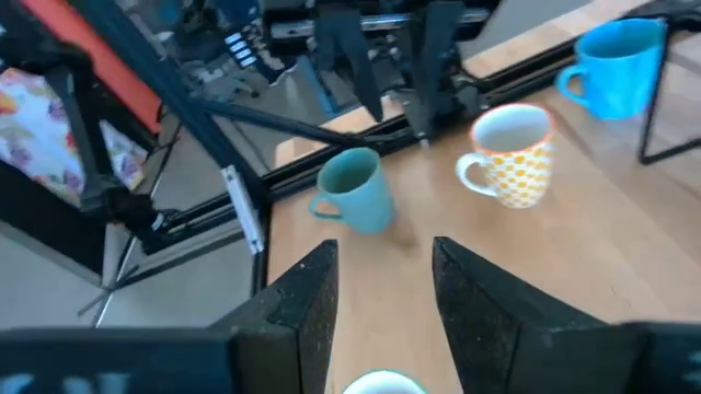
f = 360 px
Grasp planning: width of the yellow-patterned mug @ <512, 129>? About 9.7 cm
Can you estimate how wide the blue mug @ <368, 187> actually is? About 10.8 cm
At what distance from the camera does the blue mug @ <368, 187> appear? About 45.0 cm
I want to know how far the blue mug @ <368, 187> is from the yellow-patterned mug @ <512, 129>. About 18.3 cm
